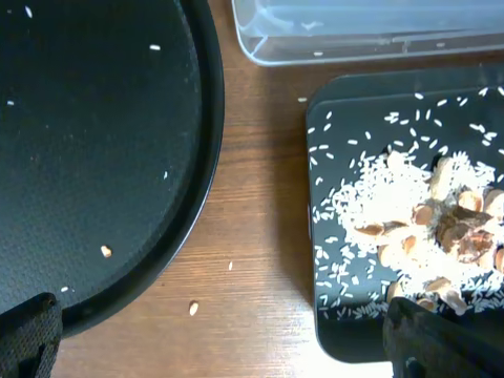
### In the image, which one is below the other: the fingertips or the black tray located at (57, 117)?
the fingertips

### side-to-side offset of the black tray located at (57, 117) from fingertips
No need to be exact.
12 centimetres left

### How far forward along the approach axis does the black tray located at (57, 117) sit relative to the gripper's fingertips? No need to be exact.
18 centimetres

